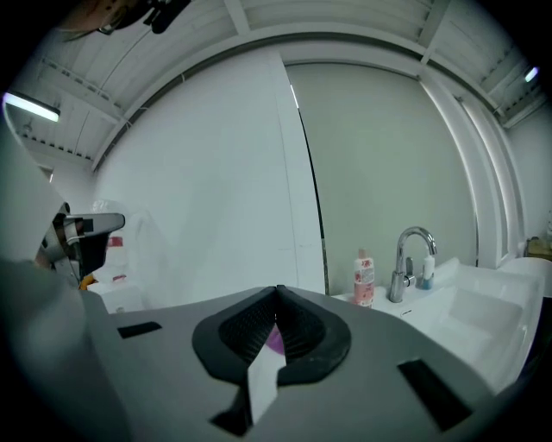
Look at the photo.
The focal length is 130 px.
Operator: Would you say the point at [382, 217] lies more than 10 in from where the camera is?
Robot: yes
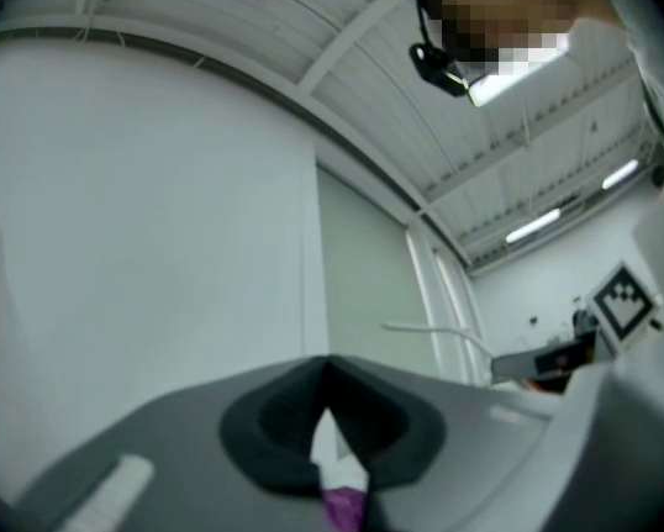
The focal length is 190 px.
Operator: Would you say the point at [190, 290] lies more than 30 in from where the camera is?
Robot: no
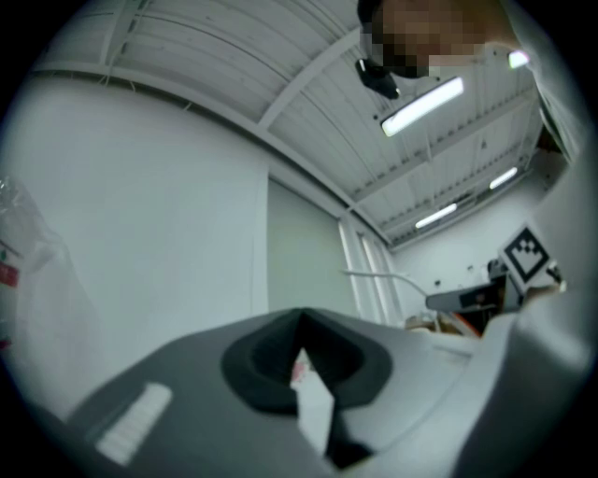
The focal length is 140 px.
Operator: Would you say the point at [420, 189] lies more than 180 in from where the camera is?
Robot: no
